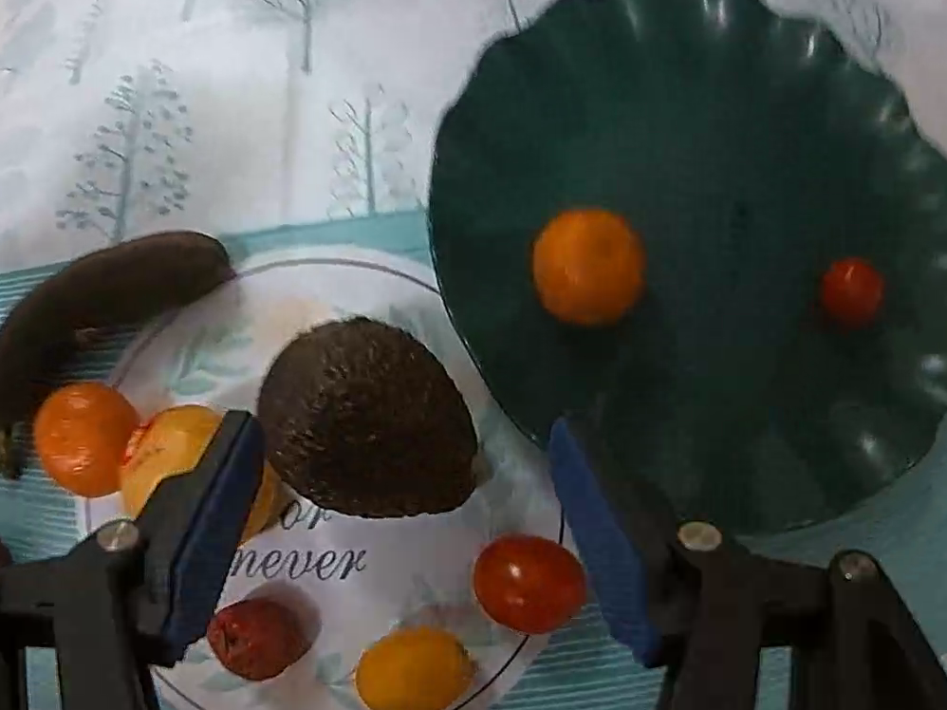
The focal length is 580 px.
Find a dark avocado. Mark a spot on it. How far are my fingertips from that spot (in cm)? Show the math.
Where the fingertips would meet: at (411, 428), depth: about 12.9 cm
Dark avocado: at (365, 414), depth: about 15.3 cm
Forward = object depth - fingertip depth = 15.3 - 12.9 = 2.4 cm
Right of the fingertips: about -1.2 cm
Down from the fingertips: about 0.3 cm
Distance = sqrt(forward^2 + right^2 + down^2) = sqrt(2.4^2 + (-1.2)^2 + 0.3^2) = 2.7 cm
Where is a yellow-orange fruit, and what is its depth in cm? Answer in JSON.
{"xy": [162, 453], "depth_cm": 15.8}
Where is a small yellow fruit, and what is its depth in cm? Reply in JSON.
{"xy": [412, 671], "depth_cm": 14.3}
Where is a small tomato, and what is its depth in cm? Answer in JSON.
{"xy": [851, 290], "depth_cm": 16.4}
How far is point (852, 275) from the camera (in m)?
0.165
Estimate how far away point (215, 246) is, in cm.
22.5
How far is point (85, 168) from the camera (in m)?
0.281
